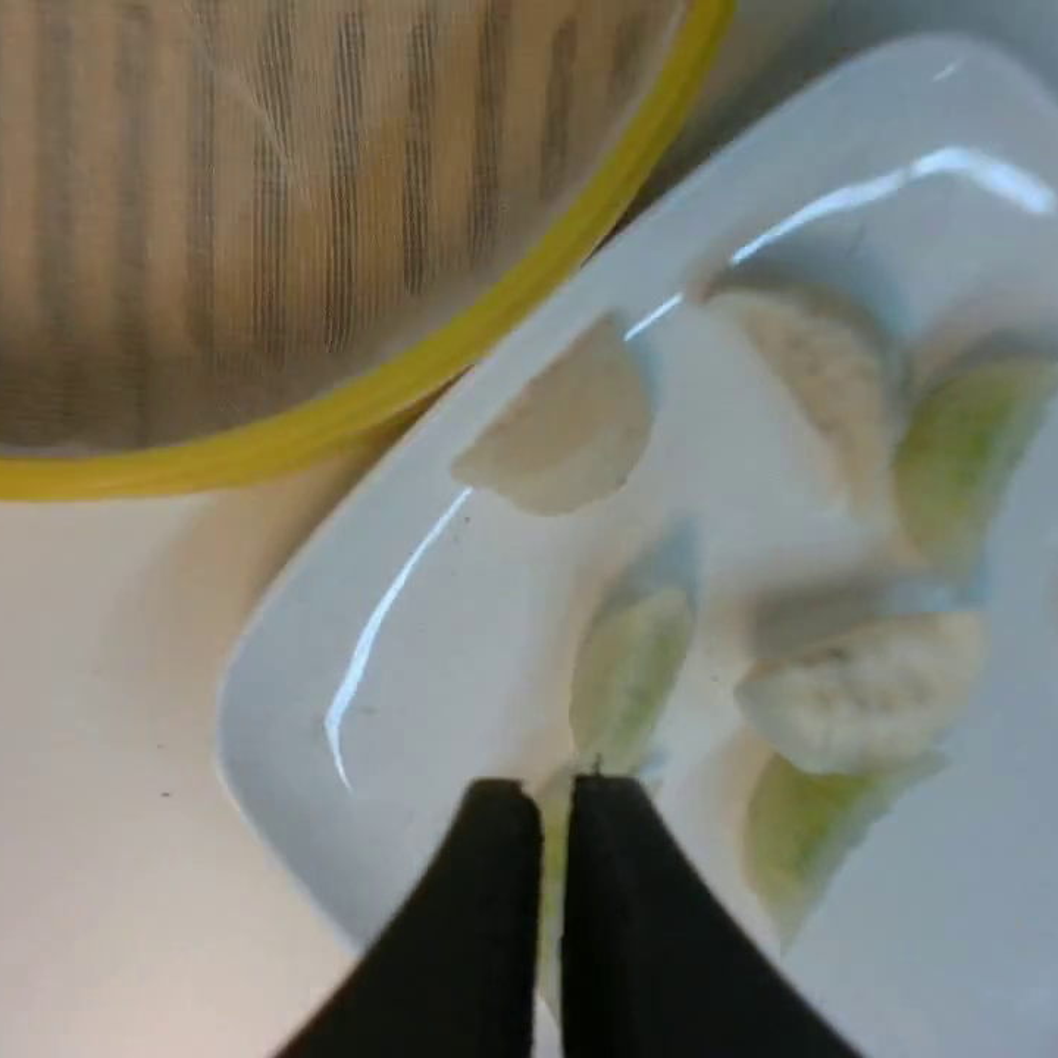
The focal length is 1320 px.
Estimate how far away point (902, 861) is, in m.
0.298
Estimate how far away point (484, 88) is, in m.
0.246
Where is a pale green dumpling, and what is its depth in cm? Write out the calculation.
Pixel: (974, 423)
Edge pixels: (913, 544), (1019, 358)
Apparent size = sqrt((1019 - 913)^2 + (544 - 358)^2) = 214 px
True size: about 4.7 cm
Depth = focal length * true size / apparent size = 1320 * 4.7 / 214 = 29.0 cm
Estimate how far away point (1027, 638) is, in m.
0.296
